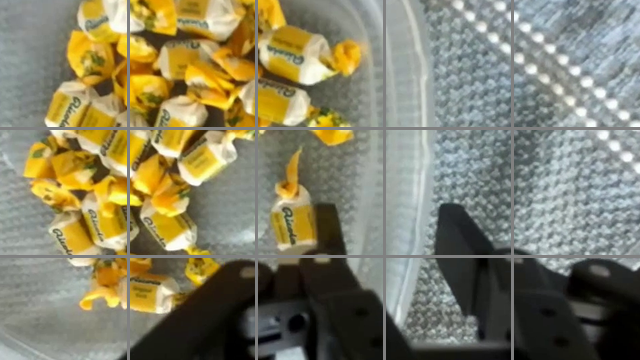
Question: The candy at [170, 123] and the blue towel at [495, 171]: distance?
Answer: Approx. 12.1 centimetres.

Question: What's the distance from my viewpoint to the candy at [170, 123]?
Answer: Approx. 18.3 centimetres.

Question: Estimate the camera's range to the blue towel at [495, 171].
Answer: Approx. 18.2 centimetres.

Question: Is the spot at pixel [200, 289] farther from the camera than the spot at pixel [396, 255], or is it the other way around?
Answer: The spot at pixel [396, 255].

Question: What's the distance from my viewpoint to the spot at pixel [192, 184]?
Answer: Approx. 18.7 centimetres.

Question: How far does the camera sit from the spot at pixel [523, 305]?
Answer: Approx. 10.3 centimetres.

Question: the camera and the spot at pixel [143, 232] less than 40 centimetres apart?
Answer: Yes.

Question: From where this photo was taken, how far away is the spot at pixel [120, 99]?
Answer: Approx. 19.4 centimetres.

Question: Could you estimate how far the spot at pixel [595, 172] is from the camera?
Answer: Approx. 17.6 centimetres.

